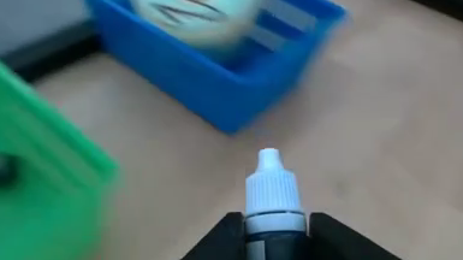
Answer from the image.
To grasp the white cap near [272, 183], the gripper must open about 1.3 centimeters.
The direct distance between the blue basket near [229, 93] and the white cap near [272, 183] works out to 12.4 centimeters.
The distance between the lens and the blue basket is 21.7 centimeters.
